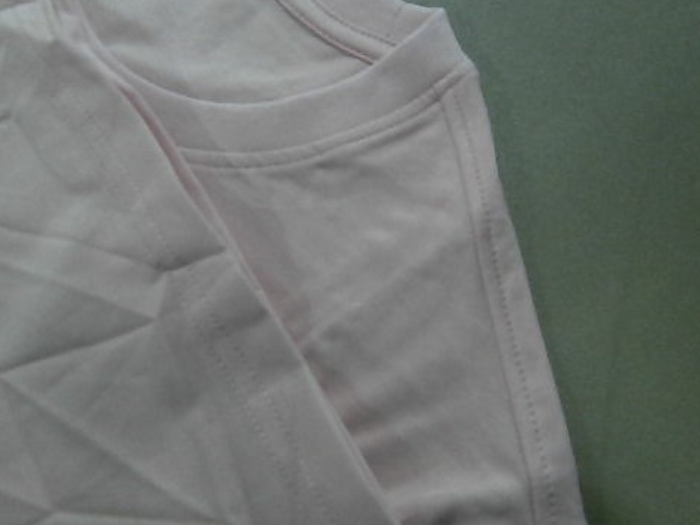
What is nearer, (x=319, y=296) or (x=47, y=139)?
(x=319, y=296)

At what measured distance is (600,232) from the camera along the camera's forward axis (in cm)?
18.7

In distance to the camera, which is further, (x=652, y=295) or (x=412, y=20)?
(x=412, y=20)

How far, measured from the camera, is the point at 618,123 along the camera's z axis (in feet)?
0.635

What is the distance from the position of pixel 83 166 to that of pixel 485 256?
0.123 m

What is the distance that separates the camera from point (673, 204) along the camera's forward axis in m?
0.185

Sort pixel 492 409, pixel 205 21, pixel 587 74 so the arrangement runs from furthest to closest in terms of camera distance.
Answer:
pixel 205 21 > pixel 587 74 > pixel 492 409

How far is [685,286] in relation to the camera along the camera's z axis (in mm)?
180

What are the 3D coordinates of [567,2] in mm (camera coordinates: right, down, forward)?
(67, -80, 205)

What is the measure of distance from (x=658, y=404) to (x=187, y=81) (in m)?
0.165

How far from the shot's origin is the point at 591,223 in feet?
0.615

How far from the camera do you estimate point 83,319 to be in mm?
201

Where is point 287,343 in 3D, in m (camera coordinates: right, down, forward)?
(-0.017, 0.022, 0.189)

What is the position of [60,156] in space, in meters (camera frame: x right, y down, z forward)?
(-0.088, -0.033, 0.214)

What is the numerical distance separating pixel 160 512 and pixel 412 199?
106 millimetres

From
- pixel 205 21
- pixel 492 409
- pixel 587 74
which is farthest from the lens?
pixel 205 21

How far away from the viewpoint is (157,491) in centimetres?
18.5

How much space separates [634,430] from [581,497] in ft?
0.071

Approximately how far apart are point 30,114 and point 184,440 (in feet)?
0.374

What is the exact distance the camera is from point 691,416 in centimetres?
17.2

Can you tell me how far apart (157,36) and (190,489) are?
0.457 feet

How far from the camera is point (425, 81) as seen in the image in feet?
0.666

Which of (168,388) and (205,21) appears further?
(205,21)
